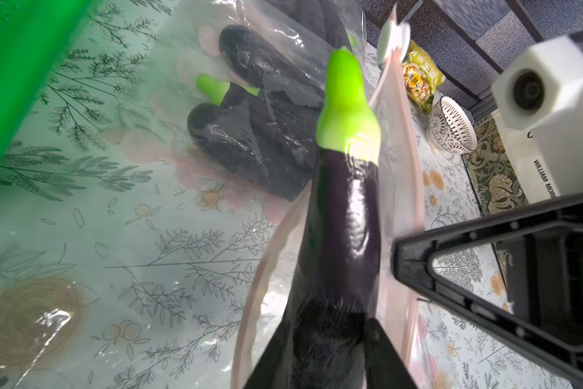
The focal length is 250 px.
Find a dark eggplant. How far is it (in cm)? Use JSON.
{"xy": [252, 58], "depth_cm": 25.0}
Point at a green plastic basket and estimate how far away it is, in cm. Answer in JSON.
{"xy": [26, 3], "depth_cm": 11.0}
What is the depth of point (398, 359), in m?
0.073
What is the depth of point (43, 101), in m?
0.179
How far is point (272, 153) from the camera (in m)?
0.230
